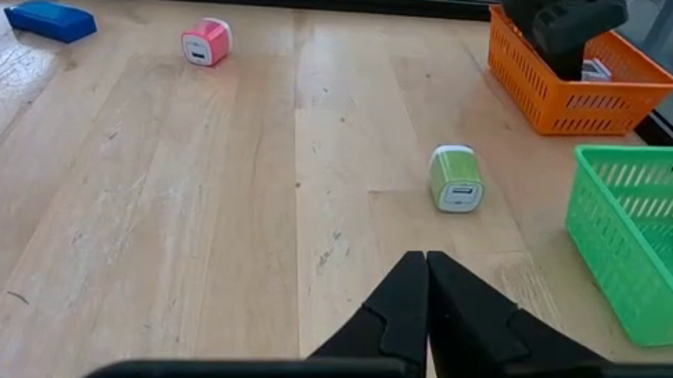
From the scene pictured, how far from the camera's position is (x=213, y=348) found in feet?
0.692

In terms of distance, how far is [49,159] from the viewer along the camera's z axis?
0.304 metres

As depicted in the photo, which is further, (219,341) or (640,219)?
(640,219)

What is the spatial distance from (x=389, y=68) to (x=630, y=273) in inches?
11.02

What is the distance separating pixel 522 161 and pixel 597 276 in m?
0.111

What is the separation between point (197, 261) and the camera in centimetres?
24.9

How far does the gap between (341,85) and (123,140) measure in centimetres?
17.6

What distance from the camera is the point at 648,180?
0.860 feet

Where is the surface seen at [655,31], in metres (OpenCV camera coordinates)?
(1.770, -0.878, 2.343)

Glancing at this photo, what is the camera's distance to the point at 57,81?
37.3cm

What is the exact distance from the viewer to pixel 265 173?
304 mm

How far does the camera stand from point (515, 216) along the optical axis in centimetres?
28.3

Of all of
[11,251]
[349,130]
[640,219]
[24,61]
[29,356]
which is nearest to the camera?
[29,356]

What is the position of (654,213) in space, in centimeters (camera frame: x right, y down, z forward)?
(20.7, 1.6, 27.4)

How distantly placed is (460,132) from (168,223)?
0.222m

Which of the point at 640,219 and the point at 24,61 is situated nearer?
the point at 640,219

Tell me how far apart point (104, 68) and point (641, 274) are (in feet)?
1.350

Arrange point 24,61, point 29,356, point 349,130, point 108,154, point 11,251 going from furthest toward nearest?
point 24,61
point 349,130
point 108,154
point 11,251
point 29,356

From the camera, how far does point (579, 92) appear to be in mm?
324

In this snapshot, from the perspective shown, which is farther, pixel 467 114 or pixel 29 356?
pixel 467 114

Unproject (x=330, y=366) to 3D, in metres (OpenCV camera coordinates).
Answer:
(0.000, 0.014, 0.036)

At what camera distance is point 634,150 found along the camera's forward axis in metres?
0.250

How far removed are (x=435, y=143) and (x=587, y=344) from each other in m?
0.175
